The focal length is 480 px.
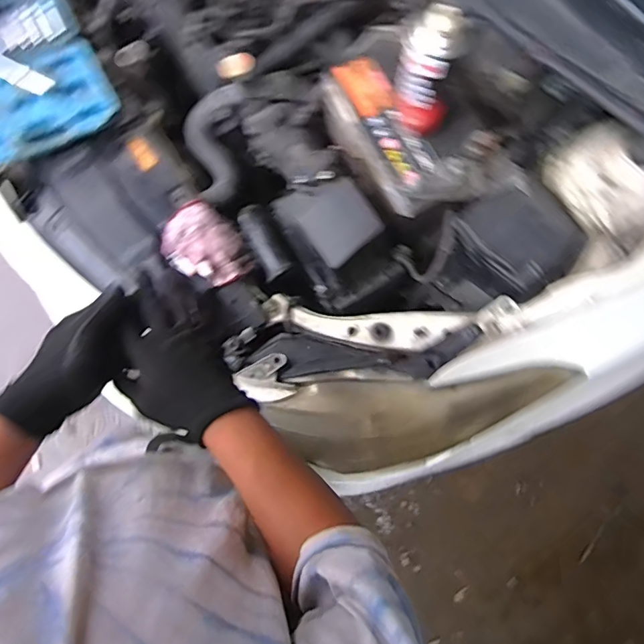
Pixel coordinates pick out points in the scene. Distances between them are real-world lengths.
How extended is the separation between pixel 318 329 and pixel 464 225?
10.33 inches

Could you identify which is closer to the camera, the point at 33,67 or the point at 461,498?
the point at 33,67

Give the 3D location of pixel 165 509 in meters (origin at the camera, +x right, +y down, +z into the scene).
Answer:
(-0.129, 0.154, 0.394)

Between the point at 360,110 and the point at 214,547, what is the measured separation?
628 mm

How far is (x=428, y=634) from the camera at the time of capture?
50.92 inches

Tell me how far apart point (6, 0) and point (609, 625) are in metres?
1.898

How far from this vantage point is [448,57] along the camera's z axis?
55.6 centimetres

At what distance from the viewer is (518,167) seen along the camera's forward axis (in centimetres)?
68.8

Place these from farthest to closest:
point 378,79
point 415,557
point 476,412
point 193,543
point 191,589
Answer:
point 415,557 > point 378,79 > point 476,412 > point 193,543 > point 191,589

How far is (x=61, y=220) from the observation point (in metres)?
0.774

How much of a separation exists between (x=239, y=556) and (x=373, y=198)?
21.72 inches

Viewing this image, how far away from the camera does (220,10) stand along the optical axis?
2.641 feet

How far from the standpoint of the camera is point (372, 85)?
2.383 feet

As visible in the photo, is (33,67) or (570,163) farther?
(33,67)

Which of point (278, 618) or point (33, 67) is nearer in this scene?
point (278, 618)

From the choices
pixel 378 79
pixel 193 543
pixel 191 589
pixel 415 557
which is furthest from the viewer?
pixel 415 557

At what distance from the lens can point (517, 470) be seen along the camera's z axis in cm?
128.2

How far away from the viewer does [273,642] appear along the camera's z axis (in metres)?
0.294

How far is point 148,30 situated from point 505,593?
1600 mm

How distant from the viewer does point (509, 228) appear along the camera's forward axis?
68.0cm

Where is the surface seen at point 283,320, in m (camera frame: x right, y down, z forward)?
(-0.062, -0.002, 0.774)

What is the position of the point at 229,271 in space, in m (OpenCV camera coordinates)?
(-0.149, -0.082, 0.772)

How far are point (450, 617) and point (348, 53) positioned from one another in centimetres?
135.8
